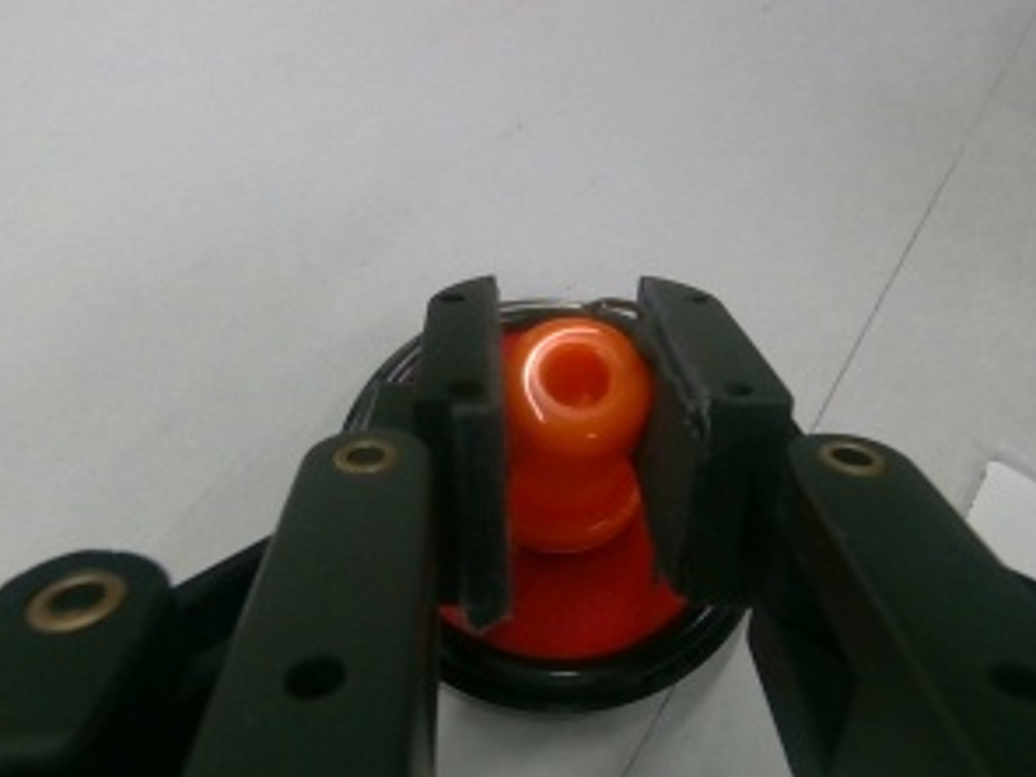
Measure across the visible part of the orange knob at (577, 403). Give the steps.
Actual size ≈ 3.1 cm
Endpoints: (577, 320), (577, 551)
Apparent size = 551 - 320 = 231 px
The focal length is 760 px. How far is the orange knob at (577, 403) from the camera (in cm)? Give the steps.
Distance = focal length × actual size / apparent size = 760 × 3.1 / 231 = 10.2 cm
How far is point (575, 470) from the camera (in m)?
0.101
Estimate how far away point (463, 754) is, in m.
0.110
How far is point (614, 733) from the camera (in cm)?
11.2
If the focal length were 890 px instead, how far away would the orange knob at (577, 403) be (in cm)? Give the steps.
Distance = focal length × actual size / apparent size = 890 × 3.1 / 231 = 11.9 cm
